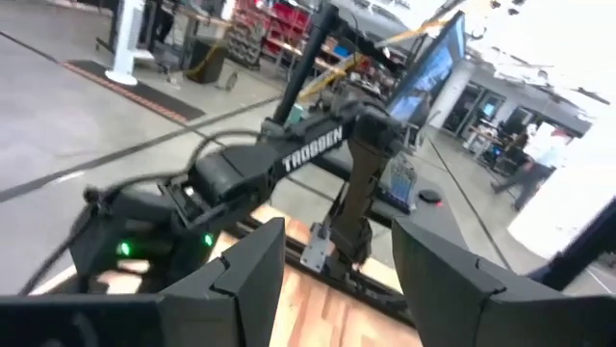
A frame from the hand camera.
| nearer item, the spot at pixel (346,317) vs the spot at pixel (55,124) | the spot at pixel (346,317) |
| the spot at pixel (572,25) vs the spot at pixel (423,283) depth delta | 365 centimetres |
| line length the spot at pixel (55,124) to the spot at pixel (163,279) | 263 centimetres |
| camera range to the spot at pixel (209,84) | 444 centimetres |
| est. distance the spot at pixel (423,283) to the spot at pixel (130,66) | 405 centimetres |
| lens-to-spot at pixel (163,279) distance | 32 centimetres |
